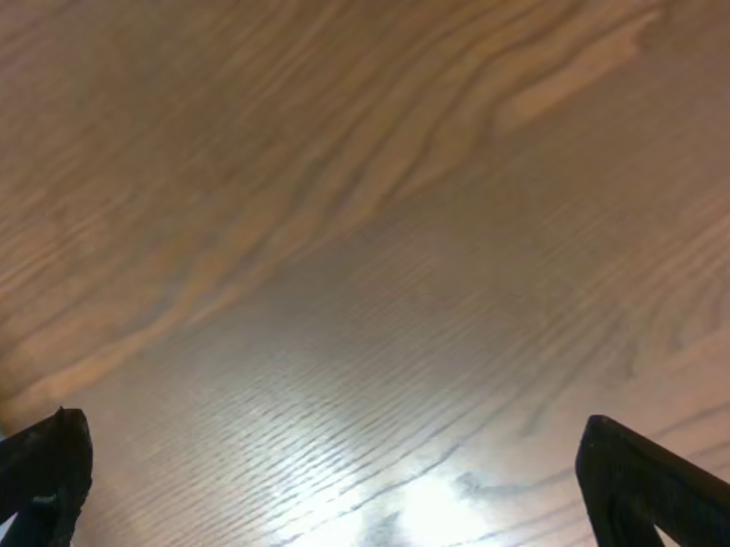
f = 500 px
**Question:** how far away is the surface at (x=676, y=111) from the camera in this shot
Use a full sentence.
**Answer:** From the lens, the surface at (x=676, y=111) is about 31.0 cm away.

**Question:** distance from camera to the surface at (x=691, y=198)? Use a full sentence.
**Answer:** The camera depth at the surface at (x=691, y=198) is 31.8 cm.

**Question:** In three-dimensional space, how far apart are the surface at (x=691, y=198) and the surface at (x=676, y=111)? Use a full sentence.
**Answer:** distance from the surface at (x=691, y=198) to the surface at (x=676, y=111) is roughly 5.4 cm

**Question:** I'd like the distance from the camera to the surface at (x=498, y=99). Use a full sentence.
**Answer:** The distance from the camera to the surface at (x=498, y=99) is 30.1 cm.

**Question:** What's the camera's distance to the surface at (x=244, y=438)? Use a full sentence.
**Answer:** The distance from the camera to the surface at (x=244, y=438) is 31.9 cm.

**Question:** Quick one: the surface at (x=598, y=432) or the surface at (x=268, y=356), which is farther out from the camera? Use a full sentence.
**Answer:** Of the surface at (x=268, y=356) and the surface at (x=598, y=432), the one farther from the camera is the surface at (x=268, y=356).

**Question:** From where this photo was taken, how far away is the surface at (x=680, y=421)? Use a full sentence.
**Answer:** The surface at (x=680, y=421) appears at a camera distance of 33.9 cm.

